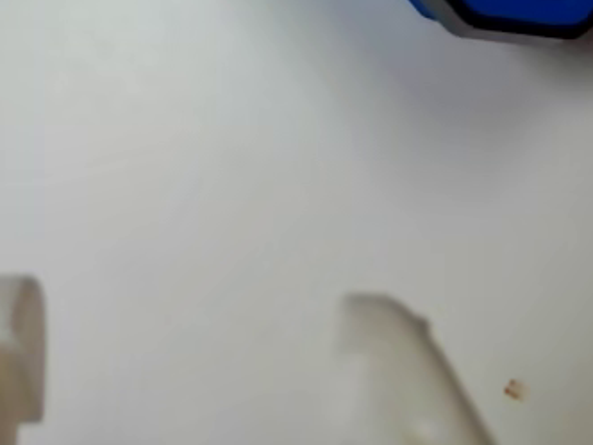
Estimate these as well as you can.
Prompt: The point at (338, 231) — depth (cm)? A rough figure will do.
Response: 20 cm.

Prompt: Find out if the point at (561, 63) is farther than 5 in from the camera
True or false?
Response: True.

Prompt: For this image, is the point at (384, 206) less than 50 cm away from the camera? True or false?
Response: True.

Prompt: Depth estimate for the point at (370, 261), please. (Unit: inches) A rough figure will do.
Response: 8 in.

